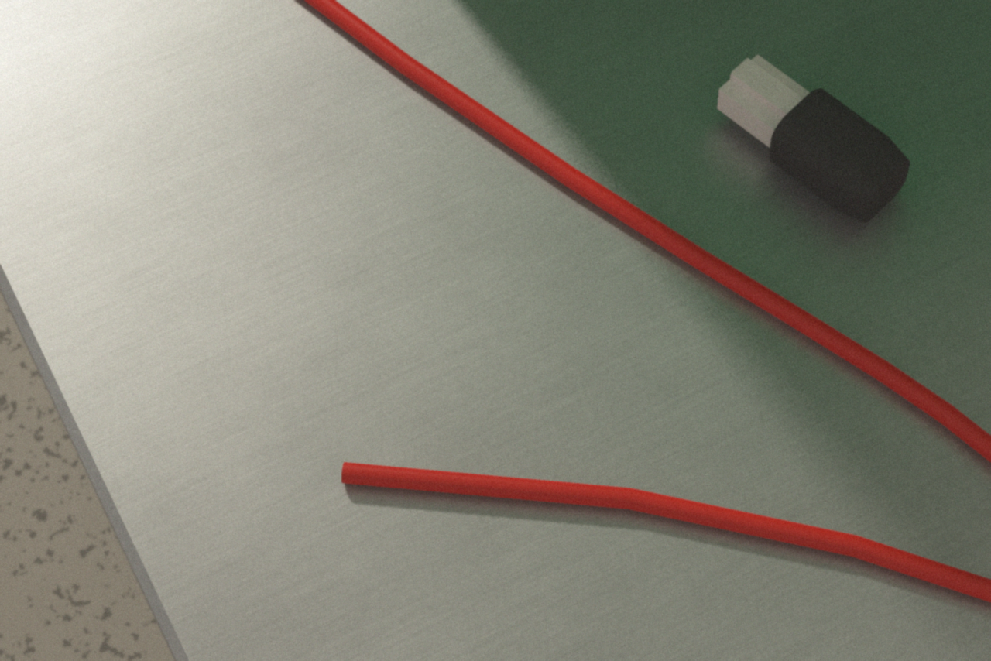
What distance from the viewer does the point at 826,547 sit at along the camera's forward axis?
0.40 meters

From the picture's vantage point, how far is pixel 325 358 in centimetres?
42.6

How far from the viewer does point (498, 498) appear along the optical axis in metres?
0.41

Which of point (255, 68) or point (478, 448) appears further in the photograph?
point (255, 68)

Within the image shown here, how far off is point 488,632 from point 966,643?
84 millimetres

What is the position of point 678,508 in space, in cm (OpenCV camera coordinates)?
(3.3, 3.2, 40.4)

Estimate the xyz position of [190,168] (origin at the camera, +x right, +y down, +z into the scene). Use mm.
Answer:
(-61, -33, 448)

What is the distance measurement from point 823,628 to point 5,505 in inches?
37.15

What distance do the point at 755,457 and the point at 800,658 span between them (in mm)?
40

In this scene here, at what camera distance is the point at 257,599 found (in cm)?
40.2

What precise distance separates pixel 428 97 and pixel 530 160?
27 mm

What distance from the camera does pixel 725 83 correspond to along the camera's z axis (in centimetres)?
44.1

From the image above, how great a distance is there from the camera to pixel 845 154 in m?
0.43

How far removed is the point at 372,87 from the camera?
1.497 feet

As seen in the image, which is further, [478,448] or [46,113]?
[46,113]

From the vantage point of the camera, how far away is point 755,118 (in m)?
0.44

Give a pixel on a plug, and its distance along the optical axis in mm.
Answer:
(816, 139), 430 mm
